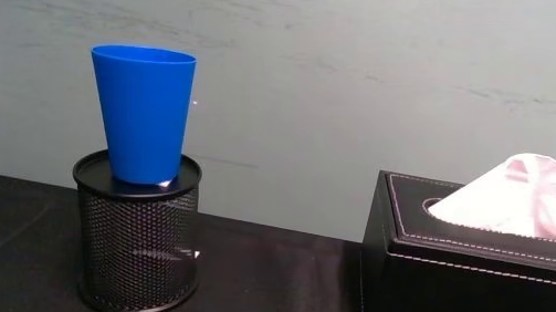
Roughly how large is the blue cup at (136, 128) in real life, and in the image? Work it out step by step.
True span ~ 9.2 cm
Edge pixels: (131, 182), (145, 46)
Span in pixels = sqrt((145 - 131)**2 + (182 - 46)**2) = 137 px
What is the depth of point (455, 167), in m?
0.68
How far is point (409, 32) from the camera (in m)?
0.61
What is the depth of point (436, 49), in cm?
61.2
